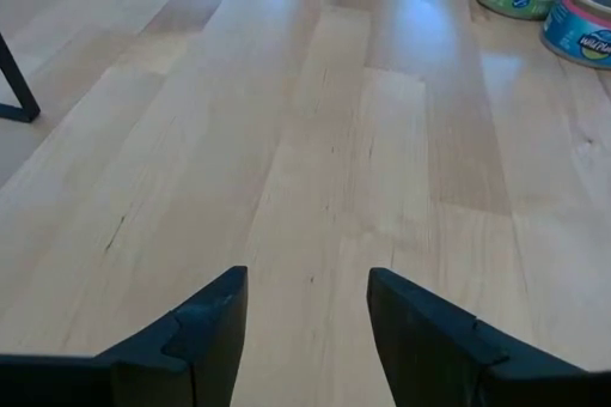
What move do the gripper fingers need, in their own frame, to reach the blue-and-red labelled tin at column 593, row 34? Roughly is fine. Don't use digits.
Right by ten inches, up by four inches, forward by nine inches
